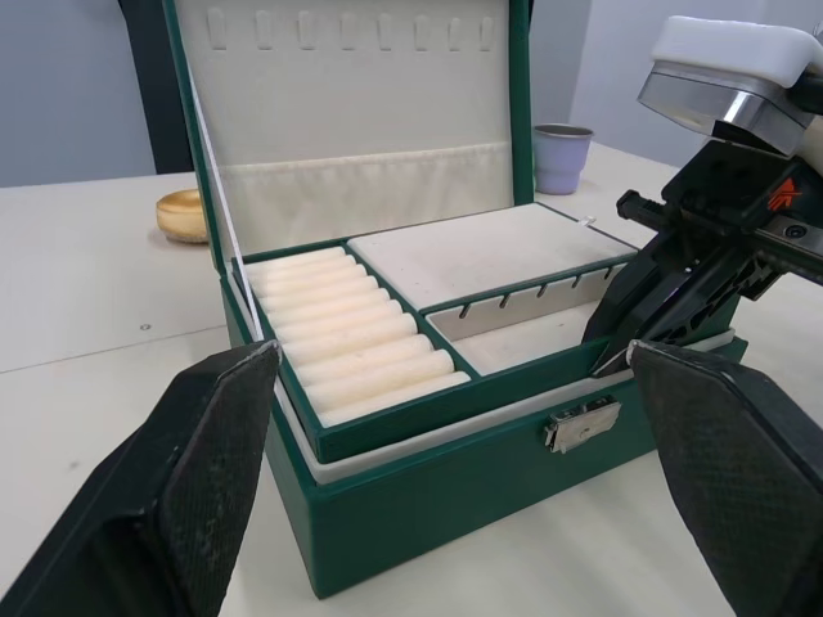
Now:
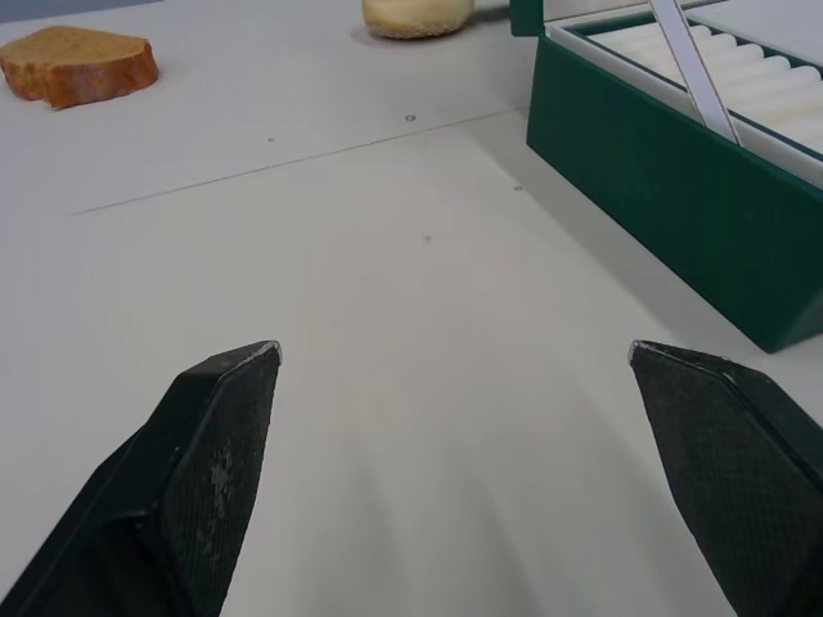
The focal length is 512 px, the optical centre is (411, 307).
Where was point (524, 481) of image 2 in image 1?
out of view
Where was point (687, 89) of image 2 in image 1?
hidden
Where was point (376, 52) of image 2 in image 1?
[159, 254]
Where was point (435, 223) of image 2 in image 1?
[89, 449]
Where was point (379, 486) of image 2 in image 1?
out of view
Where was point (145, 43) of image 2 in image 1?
out of view
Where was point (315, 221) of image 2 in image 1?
out of view
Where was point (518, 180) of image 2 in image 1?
hidden
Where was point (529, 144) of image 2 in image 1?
hidden
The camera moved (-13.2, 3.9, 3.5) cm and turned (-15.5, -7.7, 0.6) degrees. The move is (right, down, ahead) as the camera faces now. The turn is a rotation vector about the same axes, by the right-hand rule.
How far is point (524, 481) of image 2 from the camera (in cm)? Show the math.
Match in image 1: out of view, so can't triangulate
Depth ≈ 14.8 cm
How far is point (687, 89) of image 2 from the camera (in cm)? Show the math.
Match in image 1: hidden, so can't triangulate
Depth ≈ 18.6 cm
